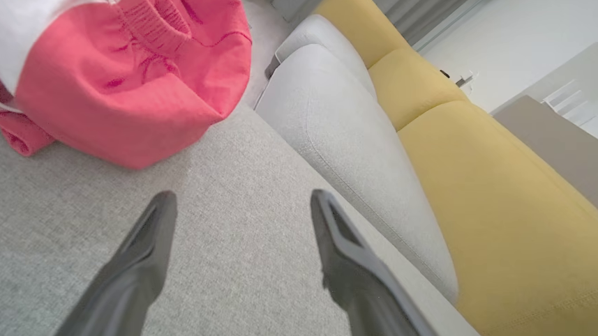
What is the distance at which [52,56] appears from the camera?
0.118 metres

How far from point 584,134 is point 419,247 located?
1115 mm

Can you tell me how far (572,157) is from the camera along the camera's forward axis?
143.3 centimetres

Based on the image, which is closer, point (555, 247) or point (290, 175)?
point (290, 175)

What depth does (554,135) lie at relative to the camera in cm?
156.9

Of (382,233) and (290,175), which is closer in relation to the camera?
(290,175)

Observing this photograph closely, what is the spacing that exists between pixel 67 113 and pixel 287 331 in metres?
0.185

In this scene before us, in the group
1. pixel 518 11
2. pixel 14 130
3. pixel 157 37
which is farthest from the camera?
pixel 518 11

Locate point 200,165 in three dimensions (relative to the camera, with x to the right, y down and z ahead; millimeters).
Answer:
(-76, -2, 257)

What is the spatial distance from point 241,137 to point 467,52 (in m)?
2.751

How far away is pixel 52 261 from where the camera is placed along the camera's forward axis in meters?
0.137

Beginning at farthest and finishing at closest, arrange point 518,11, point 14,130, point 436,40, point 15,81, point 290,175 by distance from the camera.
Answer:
point 436,40 → point 518,11 → point 290,175 → point 14,130 → point 15,81

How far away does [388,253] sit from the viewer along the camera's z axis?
0.472 m

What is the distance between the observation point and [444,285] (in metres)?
0.828

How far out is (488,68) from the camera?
228.9 cm

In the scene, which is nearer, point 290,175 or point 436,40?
point 290,175

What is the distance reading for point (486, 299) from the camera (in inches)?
33.81

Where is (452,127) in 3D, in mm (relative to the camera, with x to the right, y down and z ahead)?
(614, -162, 1502)

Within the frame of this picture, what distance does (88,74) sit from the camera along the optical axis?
131mm

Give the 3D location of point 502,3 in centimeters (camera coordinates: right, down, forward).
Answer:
(153.5, -125.2, 284.1)

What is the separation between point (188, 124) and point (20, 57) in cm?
7.7

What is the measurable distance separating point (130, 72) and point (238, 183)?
0.139 metres

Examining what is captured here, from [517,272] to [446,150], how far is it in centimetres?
62.5
